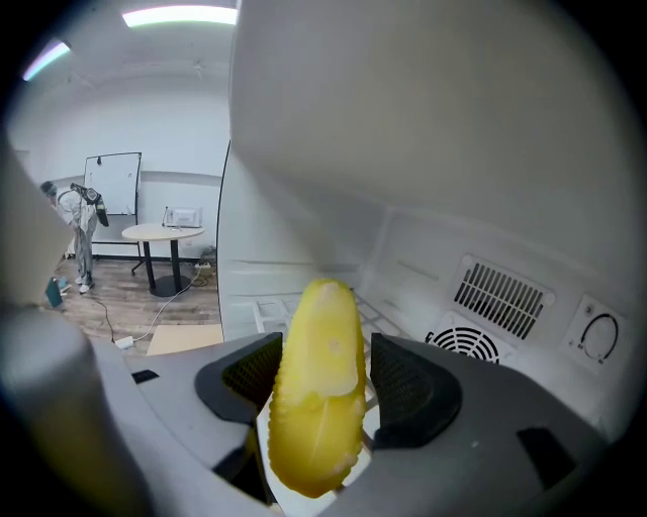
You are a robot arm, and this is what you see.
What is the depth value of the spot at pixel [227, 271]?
5.4 inches
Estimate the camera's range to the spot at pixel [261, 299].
6.4 inches
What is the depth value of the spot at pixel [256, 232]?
5.4 inches
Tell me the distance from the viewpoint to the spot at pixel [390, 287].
7.8 inches
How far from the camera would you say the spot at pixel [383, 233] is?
8.2 inches
